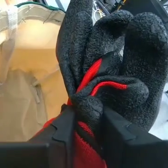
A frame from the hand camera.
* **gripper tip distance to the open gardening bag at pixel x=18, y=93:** 16cm
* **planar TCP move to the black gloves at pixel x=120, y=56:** Right by 2cm / up by 4cm
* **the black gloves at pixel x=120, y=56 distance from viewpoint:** 11cm
